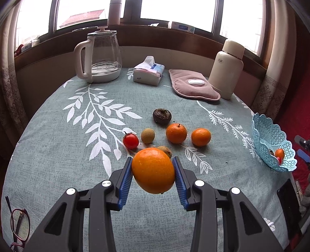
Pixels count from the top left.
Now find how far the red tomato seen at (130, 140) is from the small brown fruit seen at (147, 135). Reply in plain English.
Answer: The small brown fruit seen at (147, 135) and the red tomato seen at (130, 140) are 0.032 m apart.
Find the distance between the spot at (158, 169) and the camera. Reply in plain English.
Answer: The camera is separated from the spot at (158, 169) by 0.094 m.
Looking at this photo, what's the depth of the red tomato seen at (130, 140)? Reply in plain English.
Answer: Along the camera's viewing axis, the red tomato seen at (130, 140) is 0.203 m out.
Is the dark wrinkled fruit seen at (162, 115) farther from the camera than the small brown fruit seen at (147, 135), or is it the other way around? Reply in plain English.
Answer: For the dark wrinkled fruit seen at (162, 115) versus the small brown fruit seen at (147, 135), the deeper object is the dark wrinkled fruit.
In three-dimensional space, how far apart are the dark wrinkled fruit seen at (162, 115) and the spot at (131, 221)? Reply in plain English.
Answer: The dark wrinkled fruit seen at (162, 115) and the spot at (131, 221) are 0.206 m apart.
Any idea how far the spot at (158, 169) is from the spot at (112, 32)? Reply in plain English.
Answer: The real-world distance between the spot at (158, 169) and the spot at (112, 32) is approximately 0.436 m.
